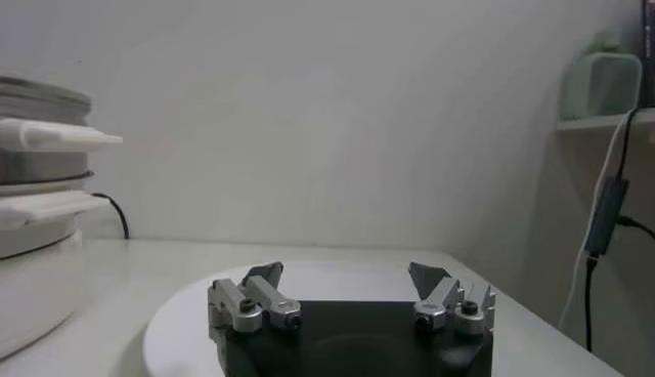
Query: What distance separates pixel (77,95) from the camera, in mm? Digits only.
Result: 317
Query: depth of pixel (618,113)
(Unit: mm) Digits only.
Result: 652
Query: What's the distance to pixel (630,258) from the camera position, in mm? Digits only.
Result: 710
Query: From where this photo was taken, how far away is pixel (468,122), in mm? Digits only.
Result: 669
